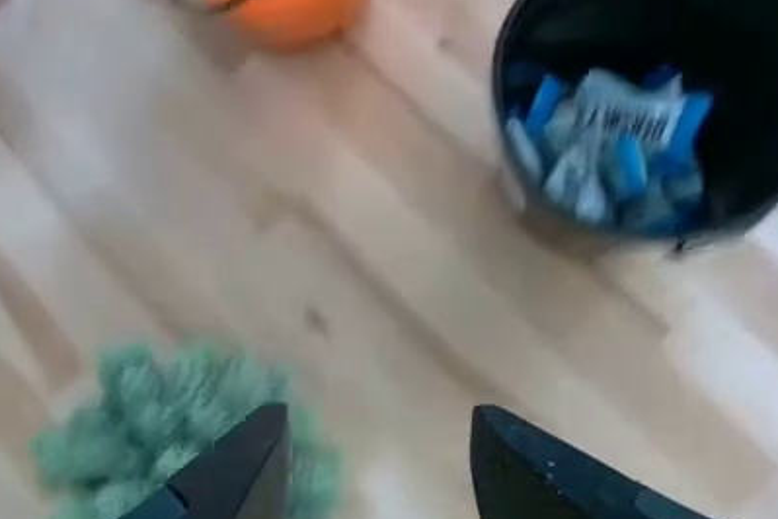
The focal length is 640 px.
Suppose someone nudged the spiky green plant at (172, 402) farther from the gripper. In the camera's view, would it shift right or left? Left.
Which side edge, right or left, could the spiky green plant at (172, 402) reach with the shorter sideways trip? Left.
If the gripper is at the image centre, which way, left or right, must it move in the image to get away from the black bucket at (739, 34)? Left.
